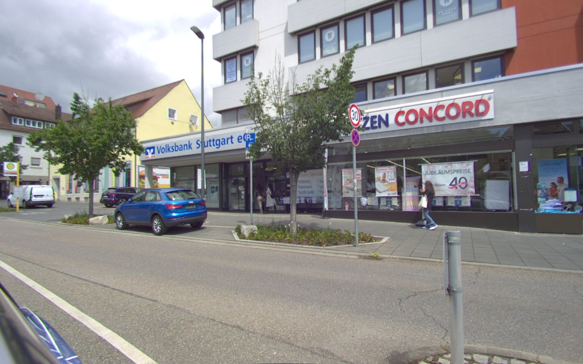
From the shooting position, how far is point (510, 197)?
10.5 m

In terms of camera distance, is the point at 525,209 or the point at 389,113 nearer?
the point at 525,209

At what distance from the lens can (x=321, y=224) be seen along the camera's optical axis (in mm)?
11864

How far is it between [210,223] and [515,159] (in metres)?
12.2

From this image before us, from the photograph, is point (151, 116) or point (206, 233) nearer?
point (206, 233)

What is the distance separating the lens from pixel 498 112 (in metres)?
9.98

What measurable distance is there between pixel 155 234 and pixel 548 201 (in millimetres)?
12719

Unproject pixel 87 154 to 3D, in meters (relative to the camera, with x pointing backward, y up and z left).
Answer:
(-13.77, 1.16, 9.08)

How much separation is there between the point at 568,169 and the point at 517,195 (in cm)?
163

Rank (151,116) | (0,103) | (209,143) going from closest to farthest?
(209,143) → (151,116) → (0,103)

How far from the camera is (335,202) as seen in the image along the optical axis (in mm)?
15704

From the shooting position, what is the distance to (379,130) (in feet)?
39.2

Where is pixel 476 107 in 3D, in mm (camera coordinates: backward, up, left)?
(-10287, 2440, -6426)

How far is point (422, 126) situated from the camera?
11158 mm

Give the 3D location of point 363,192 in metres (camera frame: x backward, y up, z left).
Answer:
(-12.68, -0.45, -3.18)

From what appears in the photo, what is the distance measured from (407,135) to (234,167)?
40.0ft

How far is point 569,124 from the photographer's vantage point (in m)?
9.87

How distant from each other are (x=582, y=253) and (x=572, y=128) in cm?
527

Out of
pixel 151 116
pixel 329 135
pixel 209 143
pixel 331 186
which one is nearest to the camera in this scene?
pixel 329 135

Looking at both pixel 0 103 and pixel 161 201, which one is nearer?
pixel 161 201

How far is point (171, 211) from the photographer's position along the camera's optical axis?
33.5 ft

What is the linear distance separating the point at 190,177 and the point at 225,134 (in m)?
8.22

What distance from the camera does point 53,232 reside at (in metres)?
11.9
